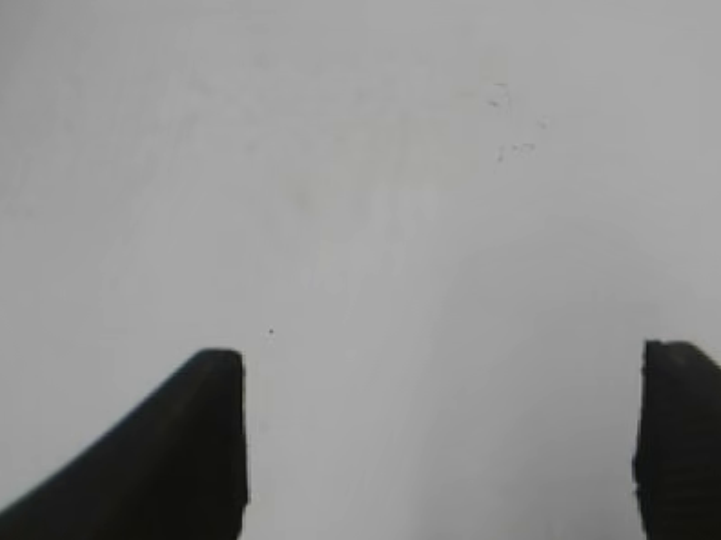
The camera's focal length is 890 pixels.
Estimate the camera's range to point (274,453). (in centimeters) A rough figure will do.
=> 37
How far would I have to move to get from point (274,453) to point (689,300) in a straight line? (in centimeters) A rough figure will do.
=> 19
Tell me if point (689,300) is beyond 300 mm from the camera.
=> yes
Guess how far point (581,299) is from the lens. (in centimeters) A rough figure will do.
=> 40
